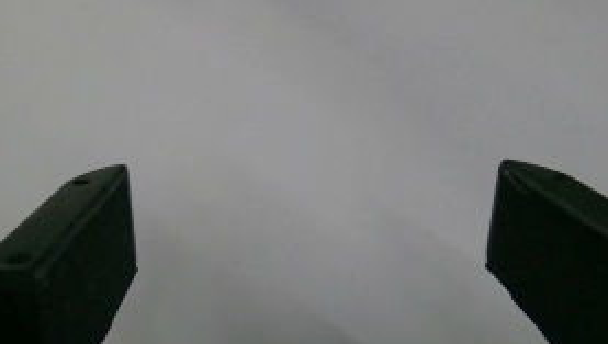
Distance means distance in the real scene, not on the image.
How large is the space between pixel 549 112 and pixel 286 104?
115 millimetres

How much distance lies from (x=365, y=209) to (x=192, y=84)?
3.09 inches

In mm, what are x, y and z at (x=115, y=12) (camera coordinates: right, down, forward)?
(-79, -67, 192)

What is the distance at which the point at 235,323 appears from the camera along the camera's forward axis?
0.416 ft

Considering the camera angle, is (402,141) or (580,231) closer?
(580,231)

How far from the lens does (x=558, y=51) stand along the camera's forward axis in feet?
0.790

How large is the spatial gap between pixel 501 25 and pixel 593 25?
0.059 m

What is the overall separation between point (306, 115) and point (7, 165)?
0.331 feet

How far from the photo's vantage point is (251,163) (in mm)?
160

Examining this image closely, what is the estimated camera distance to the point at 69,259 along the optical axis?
2.65 inches

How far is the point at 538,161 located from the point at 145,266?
149mm

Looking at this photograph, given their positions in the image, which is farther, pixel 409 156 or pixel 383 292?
pixel 409 156

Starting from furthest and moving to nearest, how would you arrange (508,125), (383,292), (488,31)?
(488,31)
(508,125)
(383,292)

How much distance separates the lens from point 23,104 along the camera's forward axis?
6.01 inches

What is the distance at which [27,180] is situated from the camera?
5.40 inches

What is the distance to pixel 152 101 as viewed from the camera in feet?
0.547

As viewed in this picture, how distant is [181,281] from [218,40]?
0.106m

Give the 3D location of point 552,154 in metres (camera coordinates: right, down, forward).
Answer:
(0.097, -0.007, 0.193)

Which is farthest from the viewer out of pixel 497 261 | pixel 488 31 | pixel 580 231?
pixel 488 31

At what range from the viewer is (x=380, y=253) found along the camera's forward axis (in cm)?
14.9

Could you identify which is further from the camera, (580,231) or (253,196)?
(253,196)

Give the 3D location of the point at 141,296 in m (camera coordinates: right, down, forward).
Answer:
(-0.043, 0.033, 0.125)

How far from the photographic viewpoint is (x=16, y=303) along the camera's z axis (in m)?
0.060
